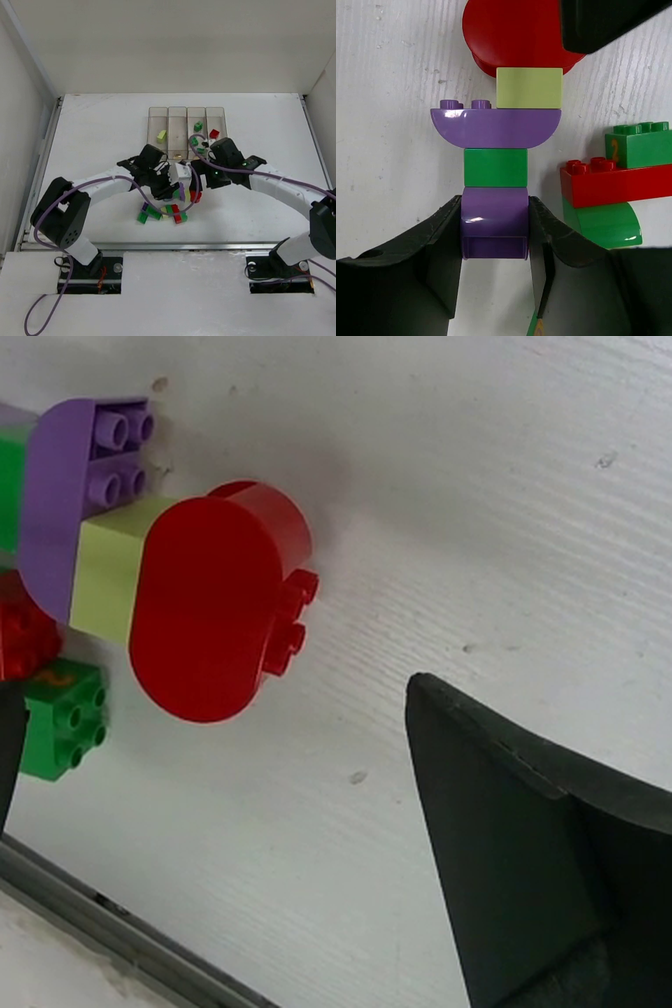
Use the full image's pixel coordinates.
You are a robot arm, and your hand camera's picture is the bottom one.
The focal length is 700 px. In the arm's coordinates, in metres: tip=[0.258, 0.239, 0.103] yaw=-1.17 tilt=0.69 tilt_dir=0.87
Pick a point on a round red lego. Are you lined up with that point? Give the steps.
Round red lego: at (209, 589)
Where the gripper would land if lowered vertically: (262, 646)
Offset right in the picture: about -0.014 m
Offset up in the picture: about 0.015 m
Picture right, in the arm's axes = (cos(yaw), sin(yaw)) = (cos(-1.17), sin(-1.17)) = (0.390, -0.921)
Picture up, in the arm's axes = (-sin(yaw), cos(yaw)) = (0.921, 0.390)
Move = offset right * picture right + offset up * picture up = -0.014 * (0.390, -0.921) + 0.015 * (0.921, 0.390) = (0.008, 0.019) m
New position = tip + move = (0.258, 0.239) + (0.008, 0.019) = (0.266, 0.258) m
Distance to move = sqrt(0.008^2 + 0.019^2) = 0.021 m
Lined up (within 0.02 m)? 0.021 >= 0.02, so no
